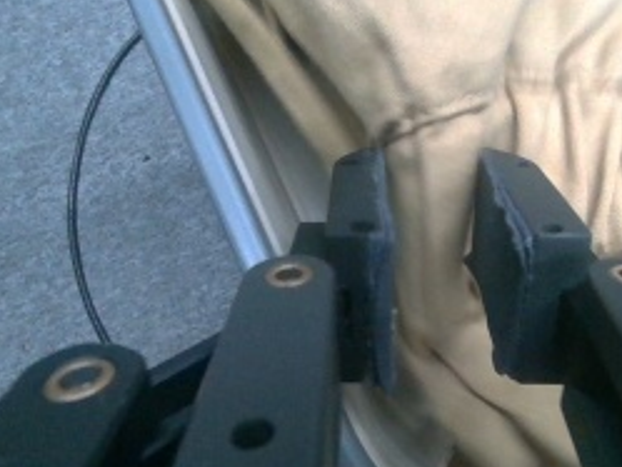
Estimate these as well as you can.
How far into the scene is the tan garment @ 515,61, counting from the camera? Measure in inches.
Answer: 4.6 in.
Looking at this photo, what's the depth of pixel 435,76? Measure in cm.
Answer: That's 10.1 cm.
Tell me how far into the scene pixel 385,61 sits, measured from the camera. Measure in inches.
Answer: Looks like 4.0 in.
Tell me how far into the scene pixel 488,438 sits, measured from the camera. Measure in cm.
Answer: About 10.4 cm.
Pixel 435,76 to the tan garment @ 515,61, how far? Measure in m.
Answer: roughly 0.028 m
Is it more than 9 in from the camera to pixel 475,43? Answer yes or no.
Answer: No.
